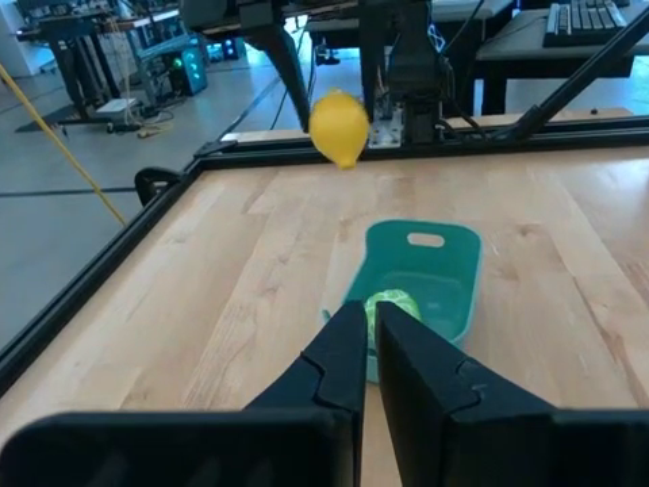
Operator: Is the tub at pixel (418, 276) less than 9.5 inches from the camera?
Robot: No
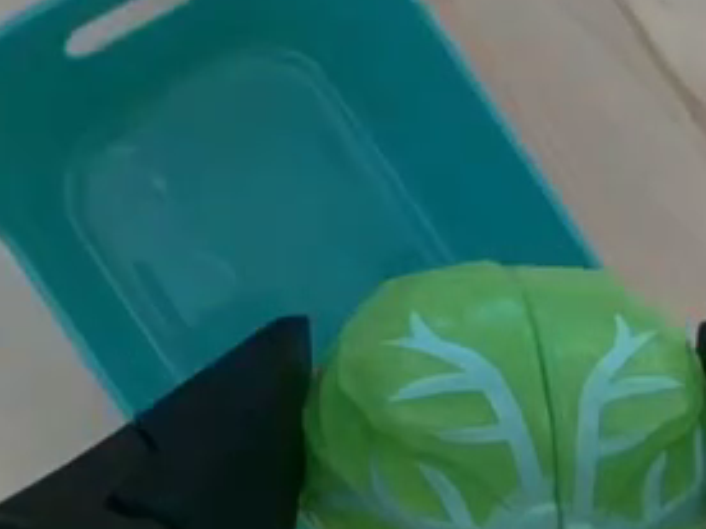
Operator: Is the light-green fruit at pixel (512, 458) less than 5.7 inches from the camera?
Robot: Yes
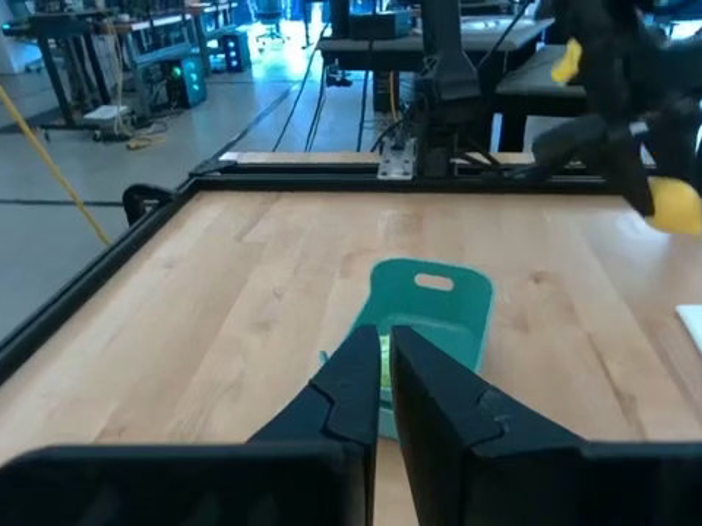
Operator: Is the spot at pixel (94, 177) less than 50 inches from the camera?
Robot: No
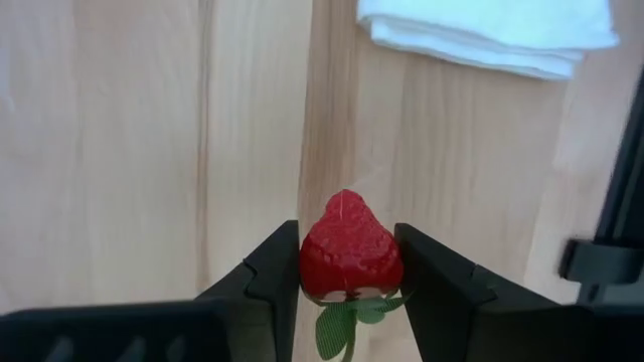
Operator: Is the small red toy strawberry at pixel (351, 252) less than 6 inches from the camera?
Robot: Yes
